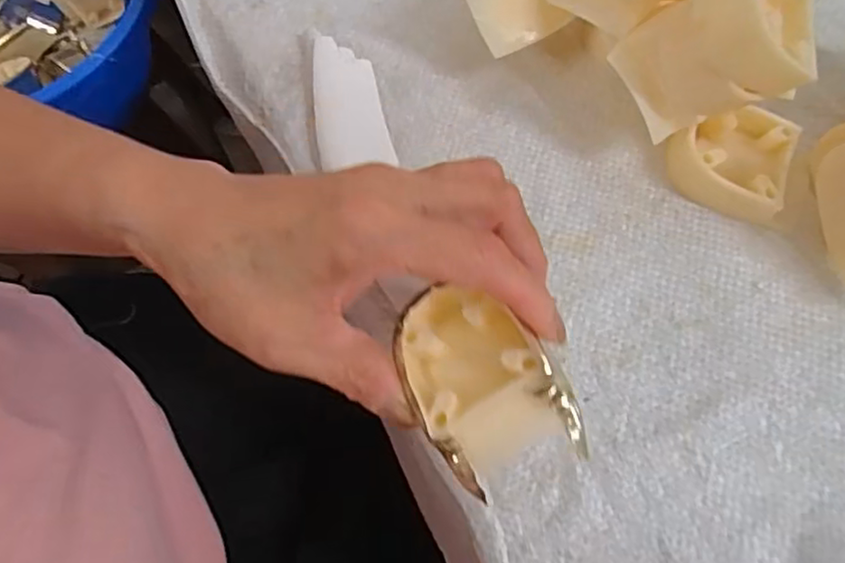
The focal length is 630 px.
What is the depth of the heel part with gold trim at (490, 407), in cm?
21.5
